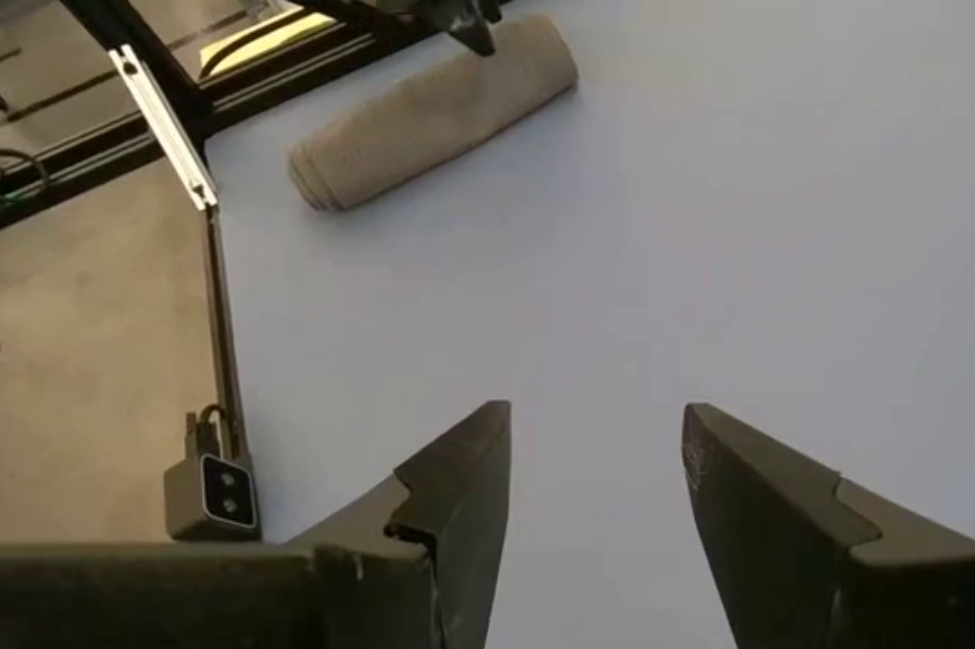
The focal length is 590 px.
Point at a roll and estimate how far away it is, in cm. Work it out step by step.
Position in the image: (431, 111)
Edge pixels: (303, 195), (562, 37)
Size in pixels = sqrt((562 - 303)^2 + (195 - 37)^2) = 303 px
True size ≈ 26.4 cm
Distance from the camera = focal length * true size / size in pixels = 590 * 26.4 / 303 = 51.4 cm
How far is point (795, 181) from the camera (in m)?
0.459
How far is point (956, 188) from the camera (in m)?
0.422
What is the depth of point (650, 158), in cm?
50.9
